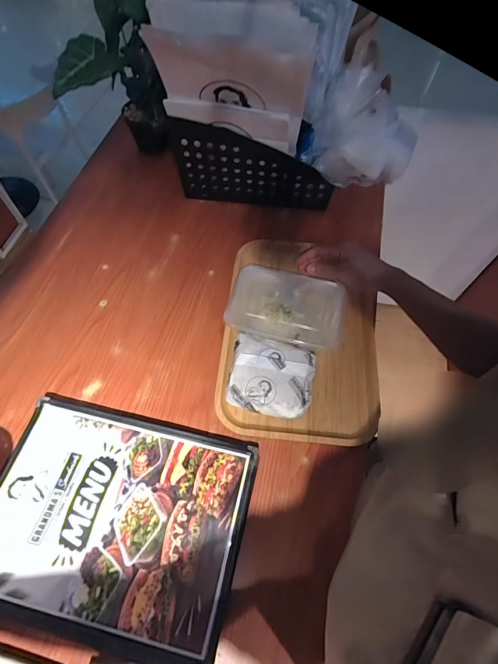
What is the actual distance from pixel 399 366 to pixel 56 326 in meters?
1.502

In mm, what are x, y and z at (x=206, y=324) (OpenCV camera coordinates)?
(-72, -12, 607)

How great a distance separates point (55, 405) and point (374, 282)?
48.9 centimetres

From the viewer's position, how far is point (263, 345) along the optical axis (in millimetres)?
513

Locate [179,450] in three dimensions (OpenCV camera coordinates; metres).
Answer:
(-0.094, 0.160, 0.480)

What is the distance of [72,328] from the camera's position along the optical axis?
22.76 inches

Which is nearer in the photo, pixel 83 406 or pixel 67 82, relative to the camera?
pixel 83 406

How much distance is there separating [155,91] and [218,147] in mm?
128

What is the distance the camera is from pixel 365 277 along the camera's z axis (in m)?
0.510

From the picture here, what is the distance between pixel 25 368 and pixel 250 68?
0.544 meters

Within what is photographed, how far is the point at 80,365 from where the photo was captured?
554 mm

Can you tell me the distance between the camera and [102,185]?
2.370ft

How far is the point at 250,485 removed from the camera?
1.510 ft

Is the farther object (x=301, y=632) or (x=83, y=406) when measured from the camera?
(x=83, y=406)

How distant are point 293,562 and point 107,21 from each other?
917 millimetres

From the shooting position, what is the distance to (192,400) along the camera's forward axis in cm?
53.0

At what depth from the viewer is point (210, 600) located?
1.311 ft

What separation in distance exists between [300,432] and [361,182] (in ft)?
1.522

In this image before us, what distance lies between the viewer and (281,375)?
492 millimetres

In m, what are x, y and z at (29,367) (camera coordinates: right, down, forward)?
(-0.339, 0.054, 0.548)

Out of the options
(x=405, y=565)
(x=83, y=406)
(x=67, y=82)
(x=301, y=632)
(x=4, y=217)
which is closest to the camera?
(x=405, y=565)

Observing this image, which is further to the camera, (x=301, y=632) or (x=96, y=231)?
(x=96, y=231)

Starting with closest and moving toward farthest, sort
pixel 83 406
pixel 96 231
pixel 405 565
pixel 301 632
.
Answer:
pixel 405 565, pixel 301 632, pixel 83 406, pixel 96 231
